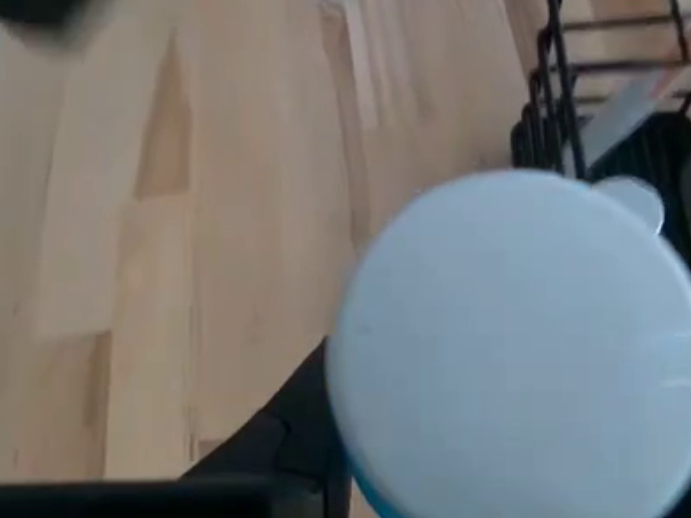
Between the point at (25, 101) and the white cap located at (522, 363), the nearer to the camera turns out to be the white cap located at (522, 363).
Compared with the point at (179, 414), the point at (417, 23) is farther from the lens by 6.1 cm.
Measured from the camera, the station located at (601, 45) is 29.3 cm away.
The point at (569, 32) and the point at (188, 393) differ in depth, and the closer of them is the point at (188, 393).
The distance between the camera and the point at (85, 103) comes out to 33.2 cm.
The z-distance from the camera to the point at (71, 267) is 29.3 cm.
